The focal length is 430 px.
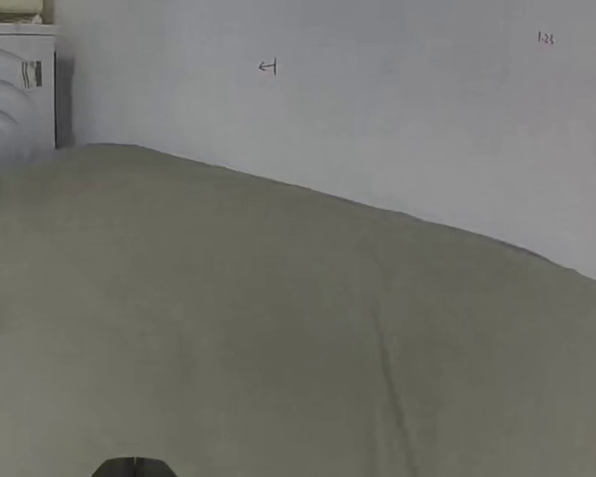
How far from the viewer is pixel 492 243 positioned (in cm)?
93.9

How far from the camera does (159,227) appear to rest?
59.9cm

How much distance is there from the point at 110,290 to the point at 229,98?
0.791m

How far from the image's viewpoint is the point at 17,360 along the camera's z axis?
280mm

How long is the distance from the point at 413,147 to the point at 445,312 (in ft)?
1.835

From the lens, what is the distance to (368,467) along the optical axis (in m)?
0.278

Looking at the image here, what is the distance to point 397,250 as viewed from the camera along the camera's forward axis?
73.4 centimetres

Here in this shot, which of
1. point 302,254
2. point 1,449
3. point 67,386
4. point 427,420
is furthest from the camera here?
point 302,254

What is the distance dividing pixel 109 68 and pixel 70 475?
1.206 m

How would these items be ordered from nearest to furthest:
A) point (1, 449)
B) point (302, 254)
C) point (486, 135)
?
point (1, 449)
point (302, 254)
point (486, 135)

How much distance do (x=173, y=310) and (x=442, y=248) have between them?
569mm

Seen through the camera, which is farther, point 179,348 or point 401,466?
point 179,348

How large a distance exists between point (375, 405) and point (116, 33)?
1192 mm

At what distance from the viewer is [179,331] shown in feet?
1.222

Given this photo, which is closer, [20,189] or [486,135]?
[20,189]

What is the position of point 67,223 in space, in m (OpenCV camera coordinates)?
(-0.320, -0.025, 0.546)

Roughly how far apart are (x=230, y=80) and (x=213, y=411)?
94.4cm

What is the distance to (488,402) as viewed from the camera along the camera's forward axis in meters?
0.380

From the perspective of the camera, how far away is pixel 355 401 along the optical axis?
341mm

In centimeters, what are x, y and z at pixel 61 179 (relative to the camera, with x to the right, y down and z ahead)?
(-44.4, -12.1, 73.5)

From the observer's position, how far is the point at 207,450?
257 millimetres

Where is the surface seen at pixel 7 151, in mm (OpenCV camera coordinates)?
(-730, -247, 928)

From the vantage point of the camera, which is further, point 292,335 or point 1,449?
point 292,335
